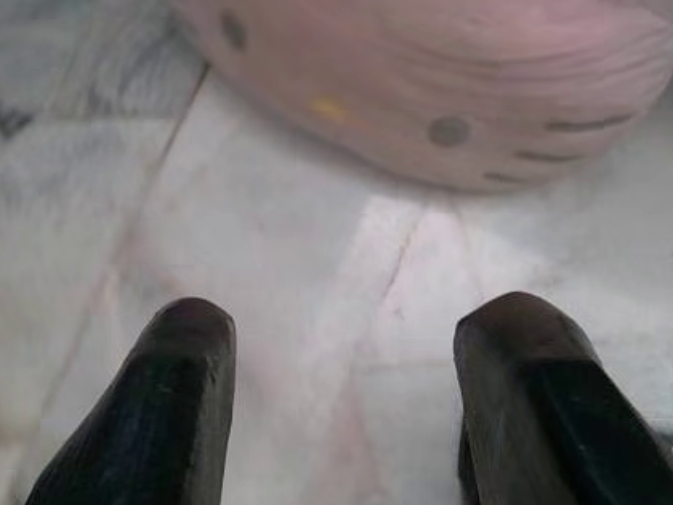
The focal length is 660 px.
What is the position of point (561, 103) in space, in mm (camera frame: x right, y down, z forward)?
(161, -106, 483)

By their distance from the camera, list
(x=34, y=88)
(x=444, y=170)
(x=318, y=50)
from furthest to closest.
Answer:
(x=34, y=88) → (x=444, y=170) → (x=318, y=50)

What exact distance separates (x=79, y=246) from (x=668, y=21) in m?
0.54

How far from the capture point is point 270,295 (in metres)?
0.64

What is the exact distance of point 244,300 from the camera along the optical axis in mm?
643

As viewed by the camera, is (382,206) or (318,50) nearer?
(318,50)

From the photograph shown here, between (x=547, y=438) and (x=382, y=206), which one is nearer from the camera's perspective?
(x=547, y=438)

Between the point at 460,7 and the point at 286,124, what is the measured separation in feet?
0.89

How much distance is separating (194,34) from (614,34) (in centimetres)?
36.1

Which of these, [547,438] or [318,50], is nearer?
[547,438]

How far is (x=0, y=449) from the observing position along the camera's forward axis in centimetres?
63.0

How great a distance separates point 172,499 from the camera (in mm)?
57

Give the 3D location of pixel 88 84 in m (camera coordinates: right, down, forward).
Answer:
(-0.261, -0.177, 0.683)

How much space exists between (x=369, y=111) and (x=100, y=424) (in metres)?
0.50

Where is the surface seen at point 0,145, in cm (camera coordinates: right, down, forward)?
(-35.5, -11.3, 67.5)

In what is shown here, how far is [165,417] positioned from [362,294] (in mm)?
579

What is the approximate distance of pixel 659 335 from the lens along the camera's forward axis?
0.64 metres

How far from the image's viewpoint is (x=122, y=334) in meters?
0.64

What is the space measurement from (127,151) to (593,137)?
1.449 ft

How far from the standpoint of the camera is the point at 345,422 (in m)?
0.62

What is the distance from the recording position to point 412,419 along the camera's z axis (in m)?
0.62

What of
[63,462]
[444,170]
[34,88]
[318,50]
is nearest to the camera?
[63,462]

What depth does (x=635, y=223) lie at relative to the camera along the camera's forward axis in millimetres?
651
